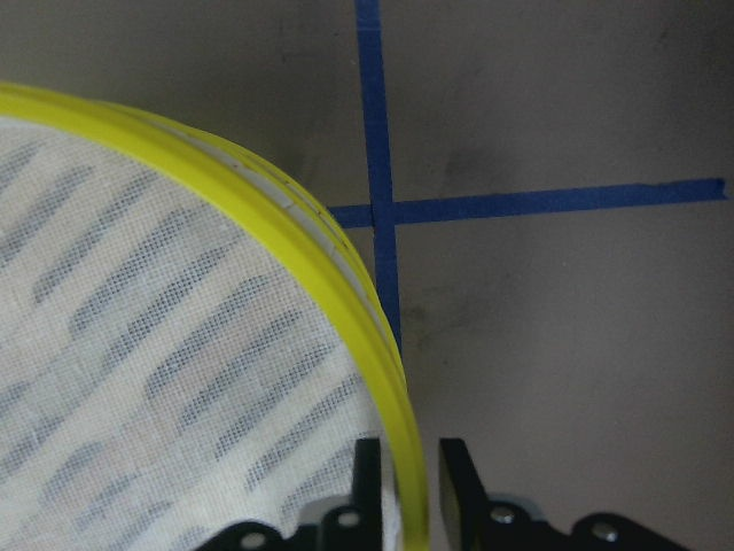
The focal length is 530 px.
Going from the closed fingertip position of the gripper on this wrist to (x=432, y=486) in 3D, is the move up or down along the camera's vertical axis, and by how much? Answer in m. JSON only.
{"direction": "down", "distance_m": 0.047}

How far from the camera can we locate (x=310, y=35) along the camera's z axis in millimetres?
220

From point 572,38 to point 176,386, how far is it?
0.675 feet

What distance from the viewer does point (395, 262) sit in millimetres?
240

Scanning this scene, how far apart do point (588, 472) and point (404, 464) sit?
16.7 centimetres

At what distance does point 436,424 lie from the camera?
10.13 inches

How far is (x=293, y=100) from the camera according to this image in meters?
0.23

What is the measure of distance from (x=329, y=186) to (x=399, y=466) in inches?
5.16

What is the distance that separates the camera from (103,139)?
0.12 meters

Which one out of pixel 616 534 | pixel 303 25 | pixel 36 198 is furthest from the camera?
pixel 303 25

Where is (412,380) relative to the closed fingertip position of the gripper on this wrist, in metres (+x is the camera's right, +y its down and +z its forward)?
(0.007, -0.008, 0.093)

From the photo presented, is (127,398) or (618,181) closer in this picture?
(127,398)

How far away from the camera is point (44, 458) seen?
0.557 feet

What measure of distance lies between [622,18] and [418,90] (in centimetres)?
9.0

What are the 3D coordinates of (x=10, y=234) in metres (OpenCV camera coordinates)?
(-0.105, -0.011, 0.153)

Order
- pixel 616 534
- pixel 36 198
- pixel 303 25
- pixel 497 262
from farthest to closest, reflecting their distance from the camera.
pixel 497 262 > pixel 303 25 > pixel 36 198 > pixel 616 534

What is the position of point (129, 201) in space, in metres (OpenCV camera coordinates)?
(-0.070, -0.020, 0.151)

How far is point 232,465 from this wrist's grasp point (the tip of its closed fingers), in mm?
56

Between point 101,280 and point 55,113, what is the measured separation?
0.06 metres

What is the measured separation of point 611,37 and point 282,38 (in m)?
0.14

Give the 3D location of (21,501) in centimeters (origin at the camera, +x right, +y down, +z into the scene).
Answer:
(-11.4, 7.4, 17.1)

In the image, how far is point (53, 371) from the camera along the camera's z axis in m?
0.16

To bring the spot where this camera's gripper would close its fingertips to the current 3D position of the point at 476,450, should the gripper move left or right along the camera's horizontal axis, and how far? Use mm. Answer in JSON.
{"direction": "right", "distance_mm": 40}

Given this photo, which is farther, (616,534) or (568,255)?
(568,255)

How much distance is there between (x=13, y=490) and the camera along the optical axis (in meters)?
0.17

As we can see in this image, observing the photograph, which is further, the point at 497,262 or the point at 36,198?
the point at 497,262

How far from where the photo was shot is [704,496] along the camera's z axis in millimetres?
269
